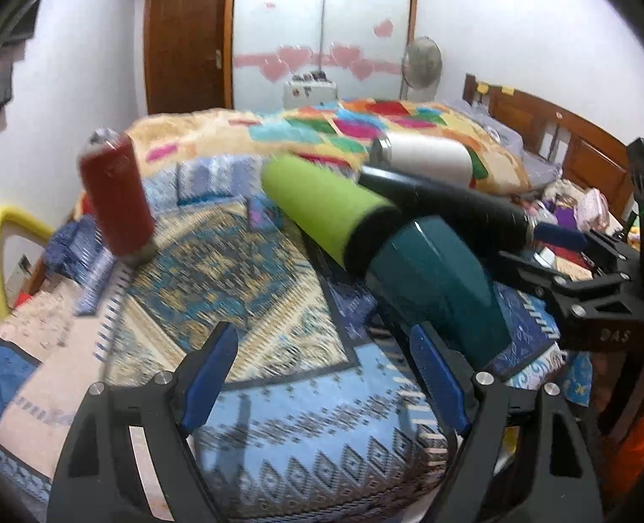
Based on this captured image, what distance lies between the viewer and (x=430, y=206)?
0.745 feet

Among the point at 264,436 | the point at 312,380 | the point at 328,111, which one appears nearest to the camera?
the point at 264,436

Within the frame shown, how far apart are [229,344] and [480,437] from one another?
0.10 metres

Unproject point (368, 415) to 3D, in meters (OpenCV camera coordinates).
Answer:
(0.026, 0.087, 0.126)

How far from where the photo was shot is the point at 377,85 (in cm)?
181.3

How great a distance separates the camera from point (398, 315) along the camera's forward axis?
0.15 metres

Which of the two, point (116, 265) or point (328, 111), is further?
point (328, 111)

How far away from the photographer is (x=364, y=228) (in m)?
0.18

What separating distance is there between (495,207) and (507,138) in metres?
1.11

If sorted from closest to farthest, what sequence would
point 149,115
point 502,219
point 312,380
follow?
point 312,380 < point 502,219 < point 149,115

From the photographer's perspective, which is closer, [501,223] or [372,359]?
[372,359]

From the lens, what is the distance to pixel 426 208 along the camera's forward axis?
0.23 m

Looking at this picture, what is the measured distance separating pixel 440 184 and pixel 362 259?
11.8 centimetres

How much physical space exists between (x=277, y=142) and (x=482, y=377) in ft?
1.82

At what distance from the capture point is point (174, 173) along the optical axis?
0.43m

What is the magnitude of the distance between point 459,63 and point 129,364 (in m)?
2.11

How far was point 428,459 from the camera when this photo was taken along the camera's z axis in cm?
10.3

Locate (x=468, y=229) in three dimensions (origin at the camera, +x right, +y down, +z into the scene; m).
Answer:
(0.140, -0.030, 0.220)

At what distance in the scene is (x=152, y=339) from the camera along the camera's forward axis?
0.511 ft

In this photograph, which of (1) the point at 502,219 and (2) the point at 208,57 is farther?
(2) the point at 208,57

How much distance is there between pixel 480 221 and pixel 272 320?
8.02 inches

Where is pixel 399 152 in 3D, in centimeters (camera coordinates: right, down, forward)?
(9.3, -13.2, 28.6)

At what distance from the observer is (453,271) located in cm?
12.5
